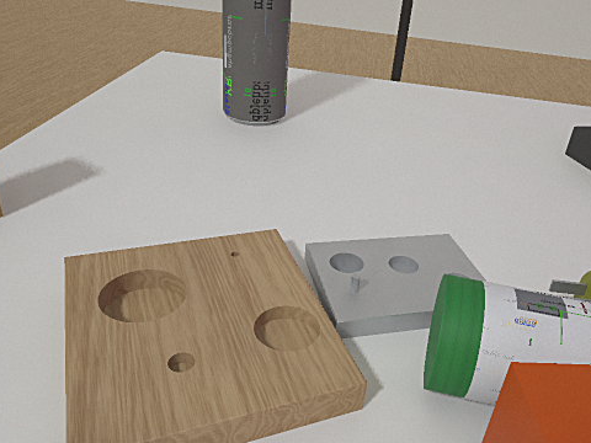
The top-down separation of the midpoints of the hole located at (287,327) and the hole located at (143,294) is 6.5cm.
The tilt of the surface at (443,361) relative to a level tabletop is 76°.
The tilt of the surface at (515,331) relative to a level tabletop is 36°.
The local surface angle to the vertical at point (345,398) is 0°.
